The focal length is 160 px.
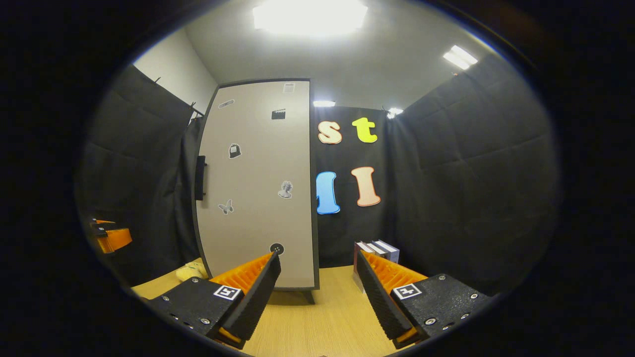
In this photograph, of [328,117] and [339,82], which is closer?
[328,117]

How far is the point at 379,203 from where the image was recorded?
1077 mm

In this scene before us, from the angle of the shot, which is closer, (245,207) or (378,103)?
(245,207)

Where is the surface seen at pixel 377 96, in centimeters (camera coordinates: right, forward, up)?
(107.1, 232.5, 176.7)

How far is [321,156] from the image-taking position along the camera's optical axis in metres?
1.157

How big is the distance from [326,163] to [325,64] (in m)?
1.852

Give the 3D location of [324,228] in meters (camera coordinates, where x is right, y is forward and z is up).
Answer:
(0.046, 1.090, -0.378)

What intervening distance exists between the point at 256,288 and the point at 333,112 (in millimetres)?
1332

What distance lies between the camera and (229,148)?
430 mm

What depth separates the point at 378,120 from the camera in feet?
3.883

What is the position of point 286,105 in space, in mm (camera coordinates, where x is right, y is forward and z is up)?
(-104, 459, 287)

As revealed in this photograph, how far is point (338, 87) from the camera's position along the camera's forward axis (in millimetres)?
2180

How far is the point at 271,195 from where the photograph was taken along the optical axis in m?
0.430

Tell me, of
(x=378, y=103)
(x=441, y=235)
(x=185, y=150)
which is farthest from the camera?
(x=378, y=103)

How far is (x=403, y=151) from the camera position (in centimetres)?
89.9

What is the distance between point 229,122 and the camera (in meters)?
0.438

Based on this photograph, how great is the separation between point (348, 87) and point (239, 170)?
2.571 metres

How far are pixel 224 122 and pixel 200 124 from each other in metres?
0.976

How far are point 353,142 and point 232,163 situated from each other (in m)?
0.953

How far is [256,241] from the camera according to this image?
0.413 m

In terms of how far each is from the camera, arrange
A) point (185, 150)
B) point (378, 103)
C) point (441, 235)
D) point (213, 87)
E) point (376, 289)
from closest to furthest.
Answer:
point (376, 289) → point (441, 235) → point (185, 150) → point (213, 87) → point (378, 103)

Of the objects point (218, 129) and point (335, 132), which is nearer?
point (218, 129)

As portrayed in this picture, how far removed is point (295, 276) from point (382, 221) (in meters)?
0.794
